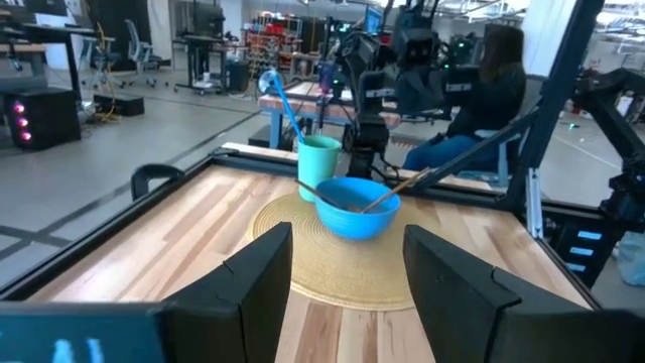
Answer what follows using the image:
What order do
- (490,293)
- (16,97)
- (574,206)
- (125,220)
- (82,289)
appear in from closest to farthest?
(490,293) → (82,289) → (125,220) → (574,206) → (16,97)

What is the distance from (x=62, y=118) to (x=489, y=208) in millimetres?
4298

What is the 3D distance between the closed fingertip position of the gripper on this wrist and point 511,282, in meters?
0.051

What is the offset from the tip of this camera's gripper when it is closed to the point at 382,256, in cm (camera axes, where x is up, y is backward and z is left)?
(-10.7, -46.8, -9.2)

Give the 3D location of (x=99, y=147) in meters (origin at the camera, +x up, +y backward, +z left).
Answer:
(0.417, -3.595, 2.503)

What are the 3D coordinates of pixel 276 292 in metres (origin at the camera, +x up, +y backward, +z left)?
(-0.027, -0.081, 0.012)

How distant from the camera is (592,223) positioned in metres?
0.805

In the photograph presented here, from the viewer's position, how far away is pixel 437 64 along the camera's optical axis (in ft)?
1.711

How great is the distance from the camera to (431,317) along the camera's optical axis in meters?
0.086

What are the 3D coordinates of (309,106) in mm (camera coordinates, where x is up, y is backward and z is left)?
(526, -2182, 98)

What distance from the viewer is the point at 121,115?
15.422 feet

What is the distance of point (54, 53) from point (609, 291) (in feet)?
21.589

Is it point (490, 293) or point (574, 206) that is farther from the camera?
point (574, 206)

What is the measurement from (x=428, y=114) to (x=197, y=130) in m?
4.440

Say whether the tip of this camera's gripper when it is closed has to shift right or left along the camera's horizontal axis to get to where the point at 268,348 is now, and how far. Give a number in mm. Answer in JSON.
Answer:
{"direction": "left", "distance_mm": 23}

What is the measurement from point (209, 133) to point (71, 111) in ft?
4.968

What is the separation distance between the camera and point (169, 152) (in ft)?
11.927

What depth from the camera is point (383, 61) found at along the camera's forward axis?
0.575 m

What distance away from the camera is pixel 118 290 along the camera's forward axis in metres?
0.439

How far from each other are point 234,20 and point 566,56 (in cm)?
563.8

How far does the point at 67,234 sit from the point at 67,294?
2192 millimetres

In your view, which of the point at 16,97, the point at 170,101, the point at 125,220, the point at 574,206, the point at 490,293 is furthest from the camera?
the point at 170,101

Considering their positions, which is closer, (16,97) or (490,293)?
(490,293)

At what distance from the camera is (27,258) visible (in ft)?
6.156

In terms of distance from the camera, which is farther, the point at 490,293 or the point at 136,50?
the point at 136,50

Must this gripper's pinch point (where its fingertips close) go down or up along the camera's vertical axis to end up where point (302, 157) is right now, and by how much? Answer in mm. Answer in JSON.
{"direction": "up", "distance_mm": 77}

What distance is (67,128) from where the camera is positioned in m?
3.567
